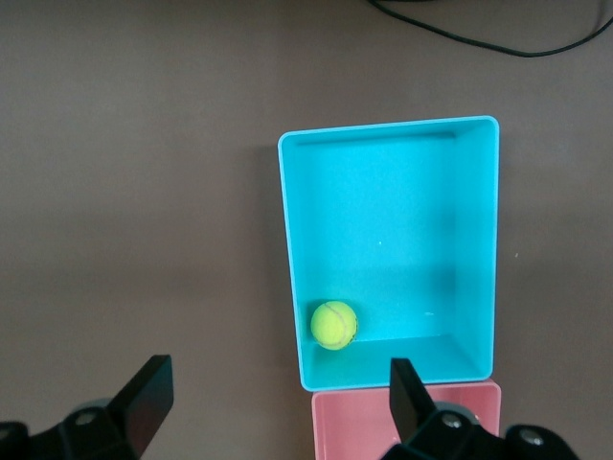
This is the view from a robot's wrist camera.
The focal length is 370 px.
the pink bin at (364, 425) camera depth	589 mm
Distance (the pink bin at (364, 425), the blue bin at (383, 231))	318 mm
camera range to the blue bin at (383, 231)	523 mm
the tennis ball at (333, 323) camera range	494 mm
